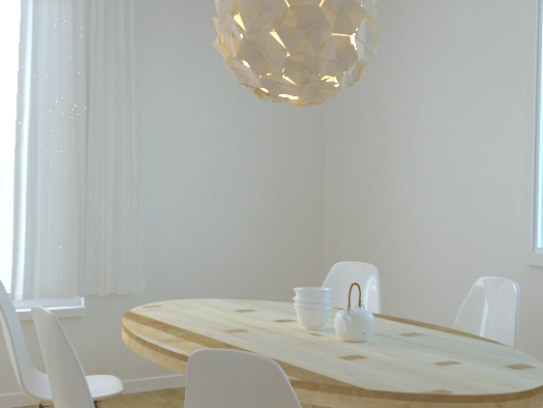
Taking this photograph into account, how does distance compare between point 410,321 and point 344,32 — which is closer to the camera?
point 344,32

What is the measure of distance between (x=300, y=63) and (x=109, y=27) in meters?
2.48

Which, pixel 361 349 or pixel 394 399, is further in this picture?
pixel 361 349

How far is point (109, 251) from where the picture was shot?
5.40 metres

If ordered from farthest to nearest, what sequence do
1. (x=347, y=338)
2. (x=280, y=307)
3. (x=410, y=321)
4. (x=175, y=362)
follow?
(x=280, y=307)
(x=410, y=321)
(x=347, y=338)
(x=175, y=362)

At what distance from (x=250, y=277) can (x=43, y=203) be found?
1494mm

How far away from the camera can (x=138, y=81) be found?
5.52 meters

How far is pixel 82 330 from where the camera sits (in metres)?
5.46

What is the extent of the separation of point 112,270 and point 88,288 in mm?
167

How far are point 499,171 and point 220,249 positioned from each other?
1.92 m

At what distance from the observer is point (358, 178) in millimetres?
5990

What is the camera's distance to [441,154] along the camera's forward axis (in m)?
5.30

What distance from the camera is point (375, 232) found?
5826 millimetres

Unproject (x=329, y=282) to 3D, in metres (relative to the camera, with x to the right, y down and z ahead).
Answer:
(0.30, 0.40, 4.71)

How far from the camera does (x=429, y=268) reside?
212 inches

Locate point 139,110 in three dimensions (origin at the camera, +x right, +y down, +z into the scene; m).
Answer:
(-0.79, -0.56, 5.52)

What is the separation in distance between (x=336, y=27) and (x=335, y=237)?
3142mm

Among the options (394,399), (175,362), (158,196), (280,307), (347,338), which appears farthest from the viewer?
(158,196)

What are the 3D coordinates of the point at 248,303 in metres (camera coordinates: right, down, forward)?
(-0.11, 0.47, 4.31)

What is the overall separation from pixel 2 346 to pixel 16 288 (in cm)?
34

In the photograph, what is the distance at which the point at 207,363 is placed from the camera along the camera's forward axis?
225 centimetres

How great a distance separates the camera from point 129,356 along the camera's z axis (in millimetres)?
5618
